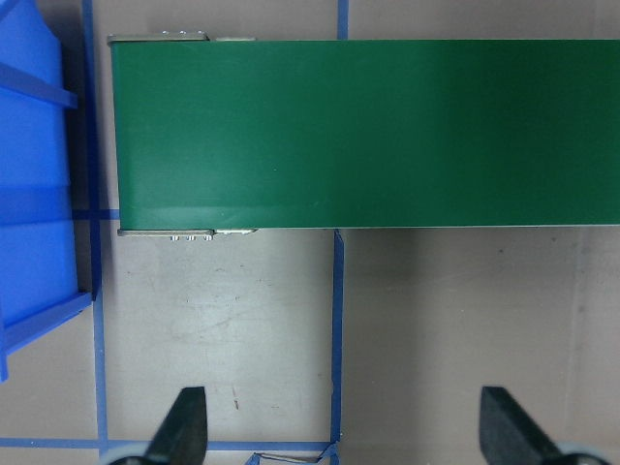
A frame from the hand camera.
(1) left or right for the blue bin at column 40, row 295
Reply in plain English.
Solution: The answer is left.
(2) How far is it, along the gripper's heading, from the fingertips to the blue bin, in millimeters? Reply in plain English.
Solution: 217 millimetres from the fingertips.
